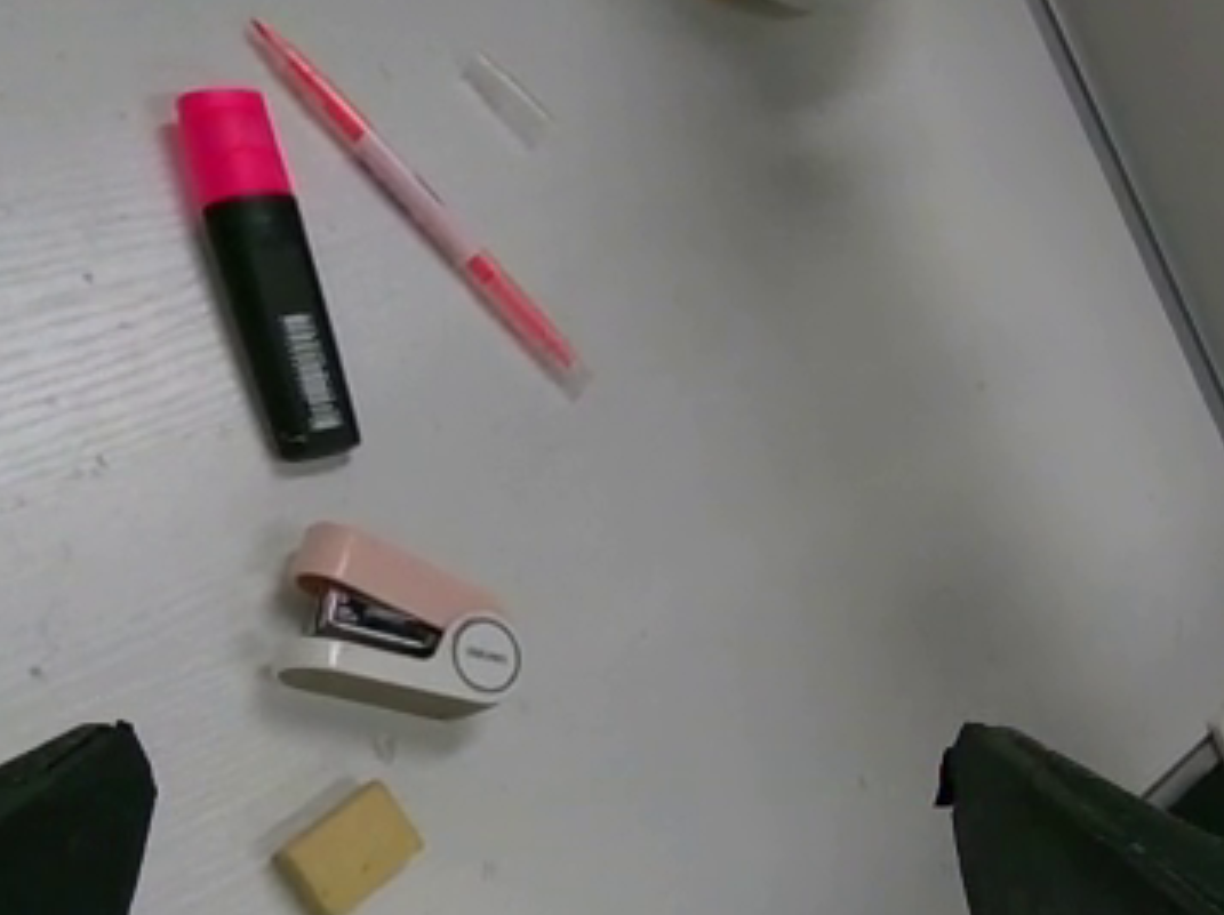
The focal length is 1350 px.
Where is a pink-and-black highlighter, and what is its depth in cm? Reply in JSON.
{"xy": [234, 159], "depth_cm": 36.6}
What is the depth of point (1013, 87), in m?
0.617
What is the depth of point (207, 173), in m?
0.365
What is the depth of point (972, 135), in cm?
58.9
